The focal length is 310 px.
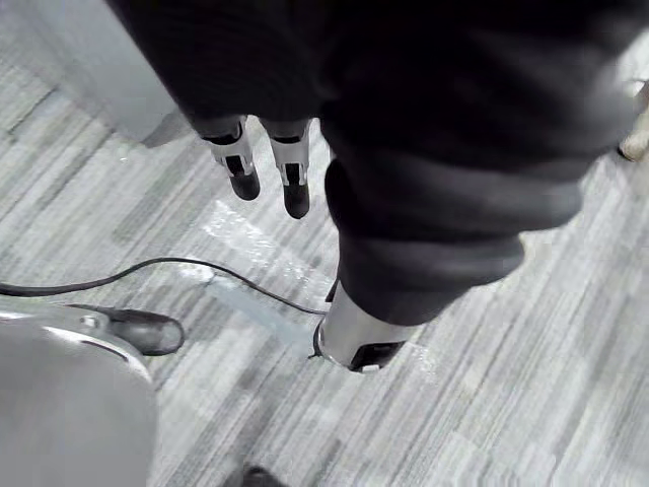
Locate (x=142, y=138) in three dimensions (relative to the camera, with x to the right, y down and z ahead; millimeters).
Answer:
(-362, -222, 586)

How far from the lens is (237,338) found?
578 millimetres

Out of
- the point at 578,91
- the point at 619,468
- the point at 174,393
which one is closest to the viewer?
the point at 578,91

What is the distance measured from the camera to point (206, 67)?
0.067m

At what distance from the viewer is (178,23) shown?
2.33 inches

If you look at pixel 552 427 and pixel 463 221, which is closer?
pixel 463 221

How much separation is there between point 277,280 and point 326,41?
570 millimetres

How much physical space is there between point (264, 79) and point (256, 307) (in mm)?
556

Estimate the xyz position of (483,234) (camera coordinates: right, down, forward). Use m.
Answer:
(0.034, -0.005, 0.069)

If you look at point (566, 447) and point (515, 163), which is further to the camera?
point (566, 447)

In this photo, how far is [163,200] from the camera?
58.5 centimetres

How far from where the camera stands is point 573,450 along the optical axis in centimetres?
73.0

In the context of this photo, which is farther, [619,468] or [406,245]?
[619,468]

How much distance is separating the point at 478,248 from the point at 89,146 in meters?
0.723

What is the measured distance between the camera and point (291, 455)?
586mm

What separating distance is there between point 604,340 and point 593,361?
0.062 m

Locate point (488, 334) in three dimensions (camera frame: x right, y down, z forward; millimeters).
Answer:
(349, 177, 688)

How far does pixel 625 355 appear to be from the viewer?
2.539ft

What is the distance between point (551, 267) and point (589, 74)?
82.1 cm

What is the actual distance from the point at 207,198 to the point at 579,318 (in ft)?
2.937

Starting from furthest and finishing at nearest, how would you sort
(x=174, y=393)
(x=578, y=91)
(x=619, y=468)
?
(x=619, y=468) > (x=174, y=393) > (x=578, y=91)

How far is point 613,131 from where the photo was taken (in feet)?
0.241

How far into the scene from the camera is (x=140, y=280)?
56.0 centimetres
